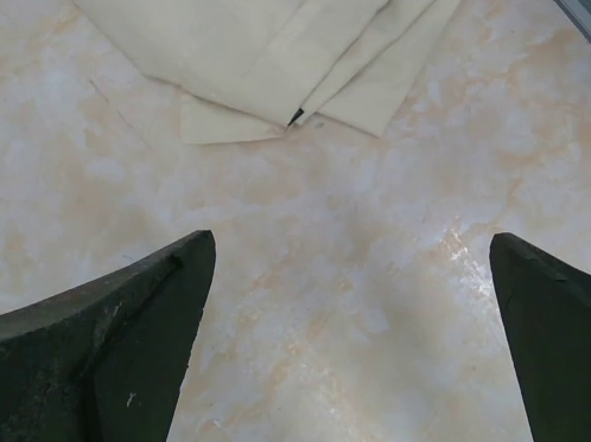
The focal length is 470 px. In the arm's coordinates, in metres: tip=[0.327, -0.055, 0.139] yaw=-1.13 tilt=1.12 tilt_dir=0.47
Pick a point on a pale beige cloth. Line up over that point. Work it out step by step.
Pale beige cloth: pixel (273, 2)
Going straight down, the gripper lands at: (369, 265)
Gap right in the picture ~ -0.052 m
Gap up in the picture ~ 0.142 m
Picture right, in the arm's axes = (cos(yaw), sin(yaw)) = (cos(-1.13), sin(-1.13)) = (0.427, -0.904)
Picture up, in the arm's axes = (-sin(yaw), cos(yaw)) = (0.904, 0.427)
Move = gap right * picture right + gap up * picture up = -0.052 * (0.427, -0.904) + 0.142 * (0.904, 0.427) = (0.106, 0.108) m
New position = tip + move = (0.327, -0.055) + (0.106, 0.108) = (0.433, 0.053) m
Length of the move = sqrt(0.106**2 + 0.108**2) = 0.151 m
Lined up already (within 0.02 m)? 0.151 >= 0.02, so no
